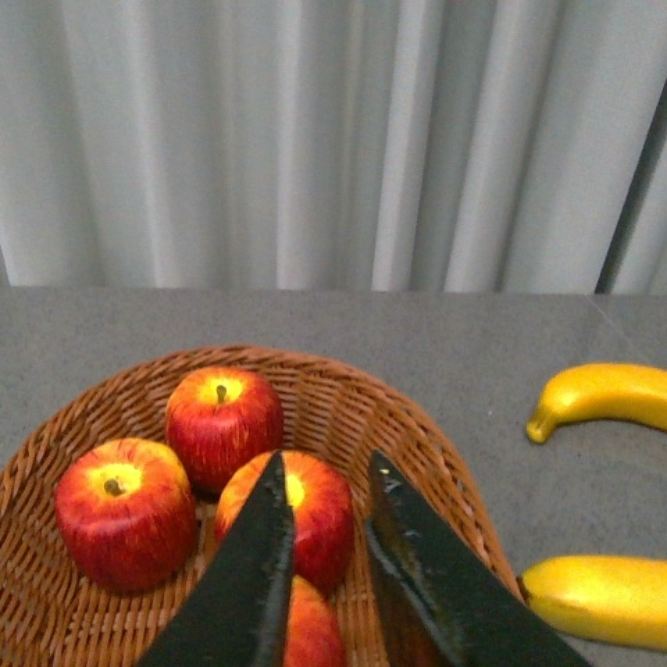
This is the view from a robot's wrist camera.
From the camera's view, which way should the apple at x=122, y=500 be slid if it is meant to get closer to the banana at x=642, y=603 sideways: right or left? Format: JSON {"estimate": "right"}
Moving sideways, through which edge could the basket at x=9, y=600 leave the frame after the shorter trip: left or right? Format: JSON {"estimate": "left"}
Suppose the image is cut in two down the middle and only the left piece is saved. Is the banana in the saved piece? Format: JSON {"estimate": "no"}
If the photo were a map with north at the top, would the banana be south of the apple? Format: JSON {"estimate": "yes"}
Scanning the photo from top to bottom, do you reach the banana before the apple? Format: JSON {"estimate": "no"}
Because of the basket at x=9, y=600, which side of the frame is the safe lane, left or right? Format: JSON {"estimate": "right"}
